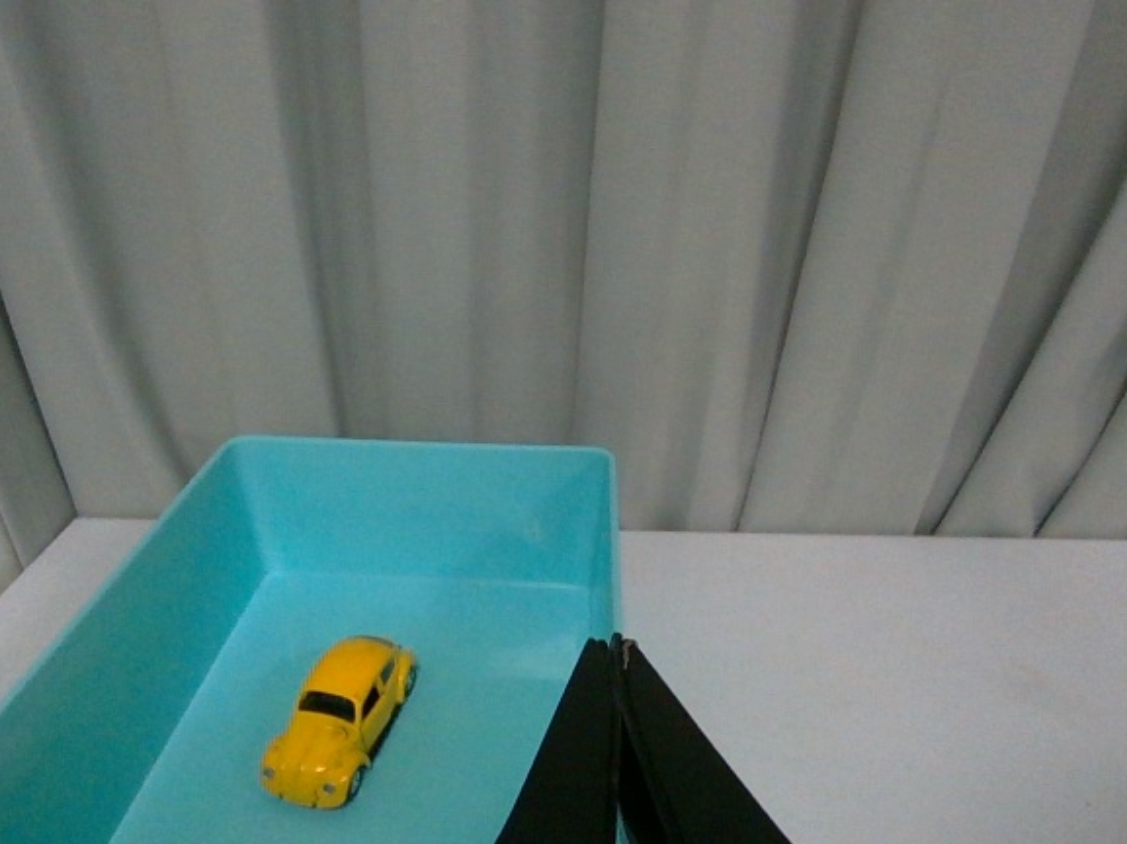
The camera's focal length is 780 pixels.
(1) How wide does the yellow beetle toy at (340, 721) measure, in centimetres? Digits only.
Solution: 4.5
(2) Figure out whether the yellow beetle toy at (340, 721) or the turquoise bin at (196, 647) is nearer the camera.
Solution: yellow beetle toy
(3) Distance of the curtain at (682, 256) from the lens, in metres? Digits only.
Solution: 0.456
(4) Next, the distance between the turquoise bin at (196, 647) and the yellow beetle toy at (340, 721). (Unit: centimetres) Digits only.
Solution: 11.8
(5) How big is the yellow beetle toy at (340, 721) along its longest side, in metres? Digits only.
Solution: 0.091
